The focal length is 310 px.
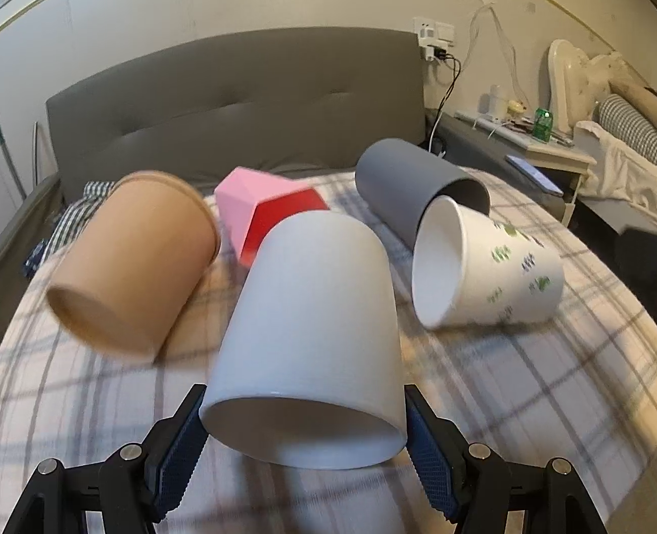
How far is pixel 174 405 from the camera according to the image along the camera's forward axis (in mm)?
132

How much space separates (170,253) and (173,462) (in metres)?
0.11

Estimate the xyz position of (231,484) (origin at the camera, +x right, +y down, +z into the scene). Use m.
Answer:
(-0.040, 0.092, 0.104)

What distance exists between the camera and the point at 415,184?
0.645 feet

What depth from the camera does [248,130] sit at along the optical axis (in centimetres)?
78.6

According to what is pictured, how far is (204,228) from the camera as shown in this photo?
173 millimetres

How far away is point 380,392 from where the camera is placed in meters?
0.08

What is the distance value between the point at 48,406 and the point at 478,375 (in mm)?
260

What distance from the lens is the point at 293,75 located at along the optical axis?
736 mm

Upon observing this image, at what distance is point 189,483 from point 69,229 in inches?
29.81

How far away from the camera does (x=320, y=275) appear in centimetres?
10.6

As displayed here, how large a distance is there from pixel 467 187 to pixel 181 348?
0.21 metres

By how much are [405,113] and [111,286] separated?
3.122ft

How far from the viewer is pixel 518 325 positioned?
6.91 inches

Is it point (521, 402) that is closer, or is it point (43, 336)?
point (521, 402)

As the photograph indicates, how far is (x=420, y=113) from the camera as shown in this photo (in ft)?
2.85

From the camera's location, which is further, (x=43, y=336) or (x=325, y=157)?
(x=325, y=157)

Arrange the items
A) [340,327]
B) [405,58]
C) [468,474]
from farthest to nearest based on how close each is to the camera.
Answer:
1. [405,58]
2. [340,327]
3. [468,474]

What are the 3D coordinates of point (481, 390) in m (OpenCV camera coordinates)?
(0.082, 0.062, 0.141)

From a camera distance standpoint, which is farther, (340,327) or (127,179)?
(127,179)

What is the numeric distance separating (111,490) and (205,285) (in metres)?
0.17

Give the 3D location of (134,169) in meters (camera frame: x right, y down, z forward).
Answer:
(-0.544, -0.302, 0.738)

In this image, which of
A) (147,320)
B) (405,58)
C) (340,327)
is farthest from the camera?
(405,58)
